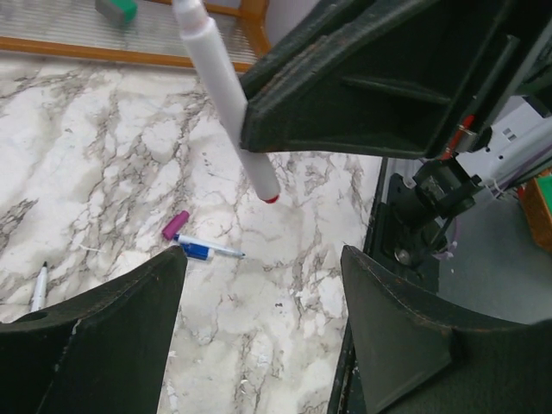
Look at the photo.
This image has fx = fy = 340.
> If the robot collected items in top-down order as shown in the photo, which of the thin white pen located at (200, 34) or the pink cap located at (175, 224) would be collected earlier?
The thin white pen.
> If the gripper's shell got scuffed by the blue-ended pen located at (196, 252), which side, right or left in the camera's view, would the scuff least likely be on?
Right.
